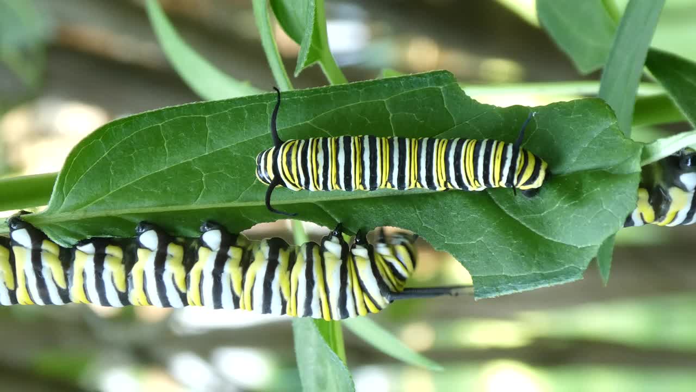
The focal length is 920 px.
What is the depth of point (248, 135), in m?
0.085
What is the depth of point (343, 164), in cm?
8.4
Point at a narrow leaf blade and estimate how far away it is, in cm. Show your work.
Location: (388, 343)
Edge pixels: (345, 320), (441, 370)
Size in the image = √((441 − 345)² + (370 − 320)²) = 108 px
Real size ≈ 1.3 cm
Depth = focal length × real size ÷ size in the image = 920 × 1.3 ÷ 108 = 11.1 cm
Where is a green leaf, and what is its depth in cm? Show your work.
Location: (414, 105)
Edge pixels: (63, 169), (633, 188)
Size in the image = √((633 − 63)² + (188 − 169)²) = 570 px
Real size ≈ 5.3 cm
Depth = focal length × real size ÷ size in the image = 920 × 5.3 ÷ 570 = 8.6 cm
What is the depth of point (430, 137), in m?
0.086
